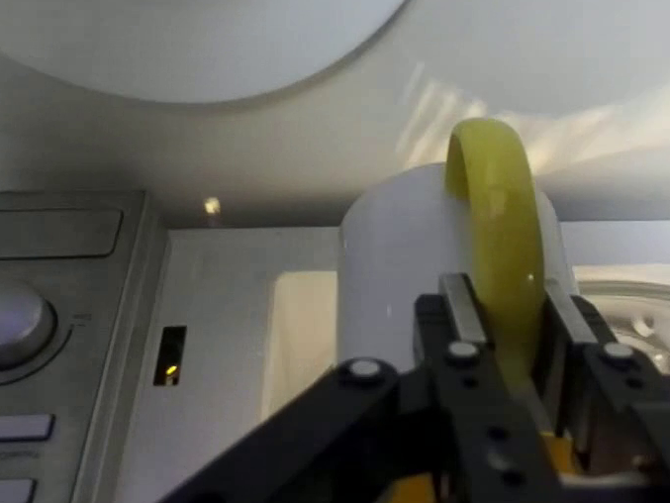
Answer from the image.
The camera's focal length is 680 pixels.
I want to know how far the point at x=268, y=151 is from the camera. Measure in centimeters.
Roughly 30.6 cm.
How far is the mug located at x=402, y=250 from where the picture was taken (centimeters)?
Its depth is about 19.6 cm.
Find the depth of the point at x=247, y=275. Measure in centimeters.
Around 30.5 cm.
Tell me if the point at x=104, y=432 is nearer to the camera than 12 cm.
Nope.
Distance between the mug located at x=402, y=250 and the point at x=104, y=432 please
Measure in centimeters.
Best guess: 12.4 cm.
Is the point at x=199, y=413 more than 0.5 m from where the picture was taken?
Nope.
